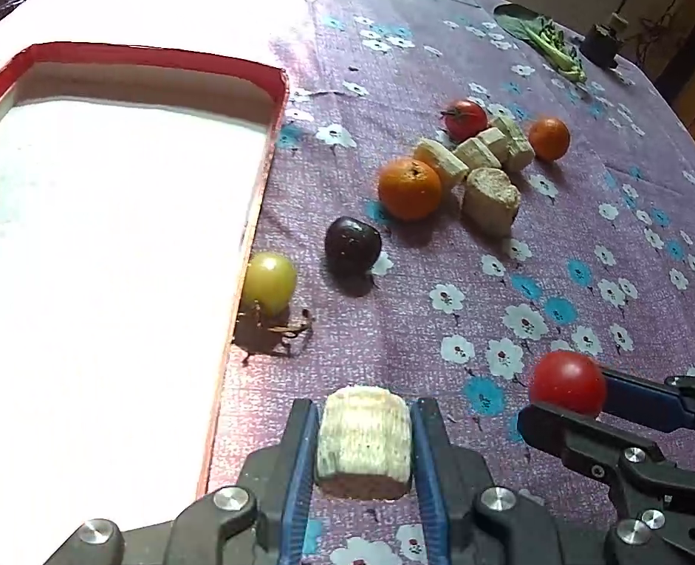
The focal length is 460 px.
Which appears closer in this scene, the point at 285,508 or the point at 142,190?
the point at 285,508

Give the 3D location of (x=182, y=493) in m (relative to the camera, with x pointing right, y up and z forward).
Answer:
(-0.063, -0.079, 0.151)

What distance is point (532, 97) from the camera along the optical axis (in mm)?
416

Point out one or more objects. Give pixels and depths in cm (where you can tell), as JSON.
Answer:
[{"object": "red-rimmed white tray", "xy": [251, 199]}, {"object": "dark plum", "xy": [352, 245], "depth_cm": 21.5}, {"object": "pale banana chunk", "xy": [365, 441], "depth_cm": 10.2}, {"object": "dried stem", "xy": [281, 329], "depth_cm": 19.5}, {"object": "small tomato", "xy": [465, 120], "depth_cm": 30.4}, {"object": "yellow fruit", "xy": [269, 282], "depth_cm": 19.2}]

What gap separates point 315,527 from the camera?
15.7 cm

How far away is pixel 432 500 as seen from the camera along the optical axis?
8.2cm

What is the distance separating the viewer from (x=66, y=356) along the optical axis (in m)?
0.165

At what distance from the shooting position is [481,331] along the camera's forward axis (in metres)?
0.229

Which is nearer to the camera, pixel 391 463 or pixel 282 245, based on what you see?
pixel 391 463

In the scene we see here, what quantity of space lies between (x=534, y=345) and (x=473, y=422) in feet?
0.210

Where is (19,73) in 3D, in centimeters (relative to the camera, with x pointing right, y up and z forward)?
(-23.4, 15.0, 23.6)

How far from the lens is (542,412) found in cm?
14.4

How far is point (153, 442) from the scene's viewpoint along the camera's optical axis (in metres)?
0.158

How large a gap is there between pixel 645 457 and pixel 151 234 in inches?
8.96

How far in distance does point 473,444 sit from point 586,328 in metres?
0.115

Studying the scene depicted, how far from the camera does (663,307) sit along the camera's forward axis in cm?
28.3

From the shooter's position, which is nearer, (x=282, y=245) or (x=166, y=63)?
(x=282, y=245)

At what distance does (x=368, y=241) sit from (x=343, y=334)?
46mm
